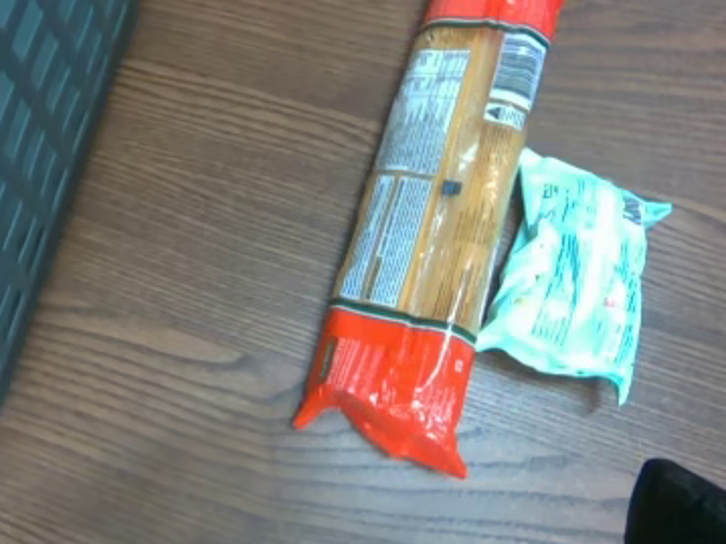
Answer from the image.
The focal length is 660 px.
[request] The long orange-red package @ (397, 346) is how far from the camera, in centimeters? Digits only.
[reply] 32.9
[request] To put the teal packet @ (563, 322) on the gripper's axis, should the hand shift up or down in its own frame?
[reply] down
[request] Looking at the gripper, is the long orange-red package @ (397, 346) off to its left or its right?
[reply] right
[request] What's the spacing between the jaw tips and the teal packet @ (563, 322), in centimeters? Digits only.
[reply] 28.2
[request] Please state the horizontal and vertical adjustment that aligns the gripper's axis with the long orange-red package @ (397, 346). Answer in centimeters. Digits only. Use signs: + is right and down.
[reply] [6.3, 10.9]
